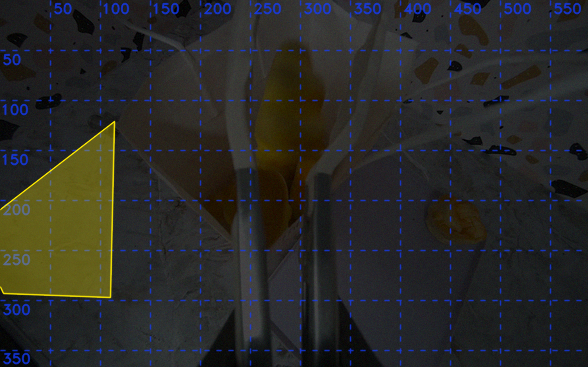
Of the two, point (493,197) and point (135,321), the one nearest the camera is point (135,321).
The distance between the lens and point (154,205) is 0.367 m.
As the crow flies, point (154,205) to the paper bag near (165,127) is 0.270 m.
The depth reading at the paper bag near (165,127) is 0.155 m.
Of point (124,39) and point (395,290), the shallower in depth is point (395,290).
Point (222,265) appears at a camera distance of 0.341 m.
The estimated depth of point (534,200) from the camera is 0.443 m.
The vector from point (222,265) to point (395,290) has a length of 0.294 m.
